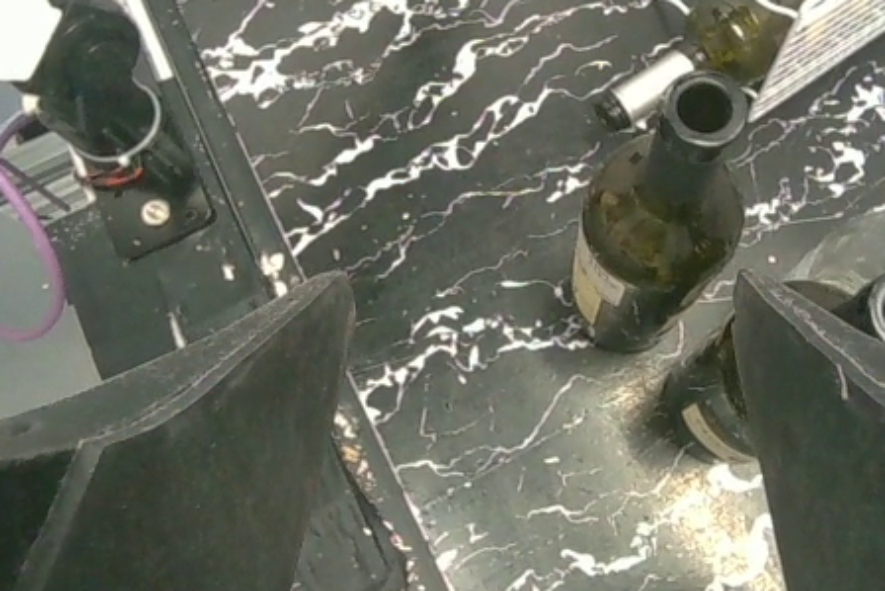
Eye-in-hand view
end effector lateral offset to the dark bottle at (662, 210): Right: 1.9 inches
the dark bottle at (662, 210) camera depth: 12.4 inches
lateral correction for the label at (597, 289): Right
